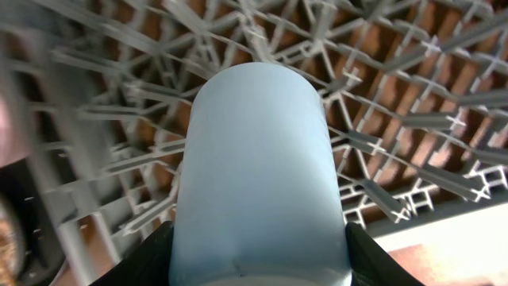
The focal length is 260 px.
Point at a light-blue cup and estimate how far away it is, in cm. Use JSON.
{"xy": [259, 237], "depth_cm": 6.5}
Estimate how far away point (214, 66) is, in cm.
27.6
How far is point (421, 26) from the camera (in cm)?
24.5
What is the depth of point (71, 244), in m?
0.224
